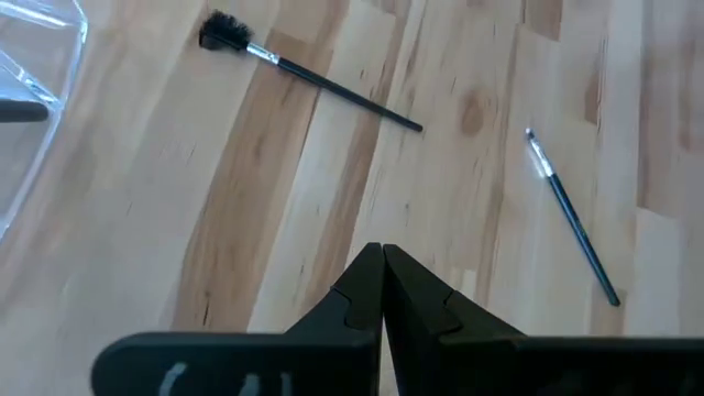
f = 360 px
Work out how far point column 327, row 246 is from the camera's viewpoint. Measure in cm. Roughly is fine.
21 cm
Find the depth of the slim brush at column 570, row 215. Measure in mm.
259 mm
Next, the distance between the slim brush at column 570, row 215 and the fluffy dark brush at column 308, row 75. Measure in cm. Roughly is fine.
21 cm
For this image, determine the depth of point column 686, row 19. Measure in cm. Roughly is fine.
35 cm
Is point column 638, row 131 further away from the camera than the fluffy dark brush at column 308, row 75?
yes
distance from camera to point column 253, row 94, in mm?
220 mm
